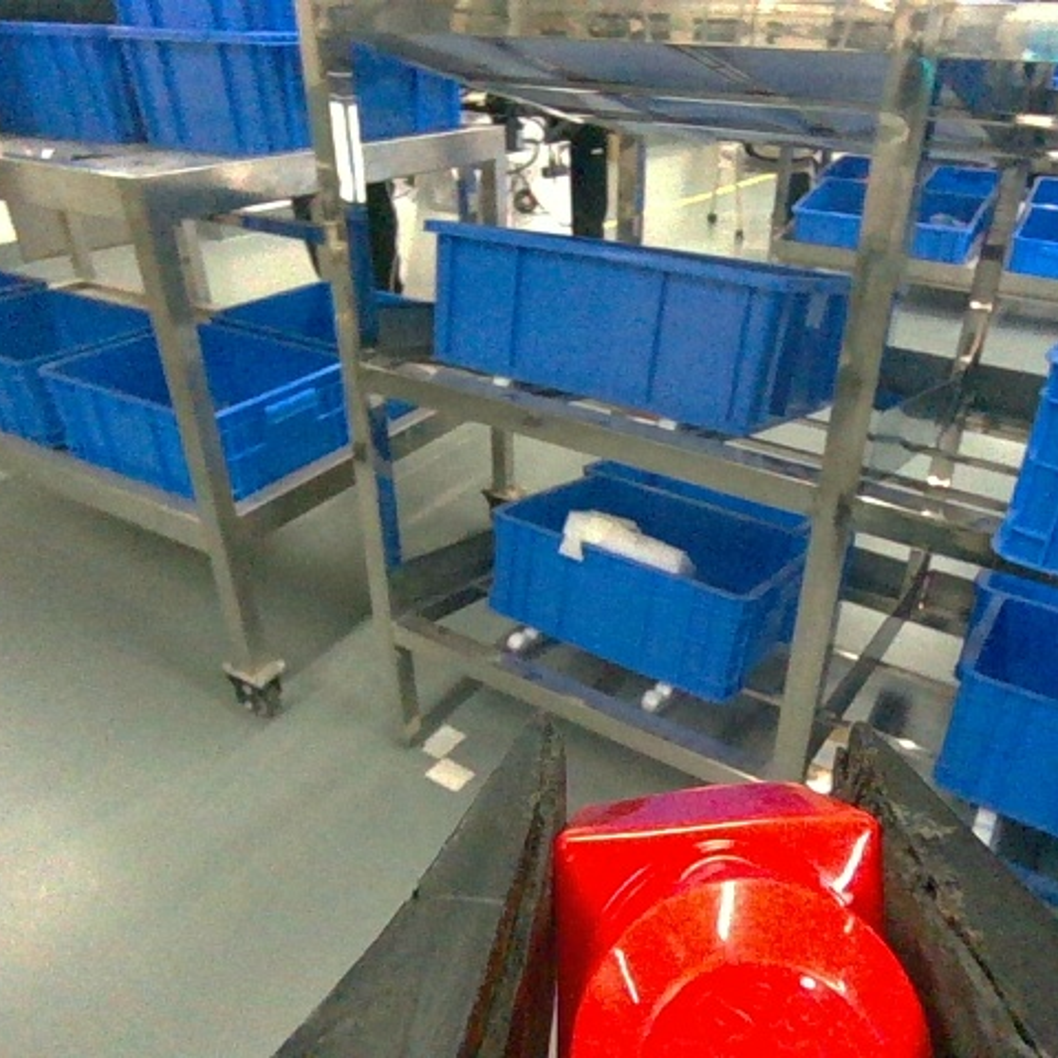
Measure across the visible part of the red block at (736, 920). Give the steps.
True span ≈ 3.0 cm
Edges: (556, 920), (884, 920)
Span in pixels = 884 - 556 = 328 px
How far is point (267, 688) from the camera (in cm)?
150.7
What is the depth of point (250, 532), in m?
1.40
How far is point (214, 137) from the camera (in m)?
1.38
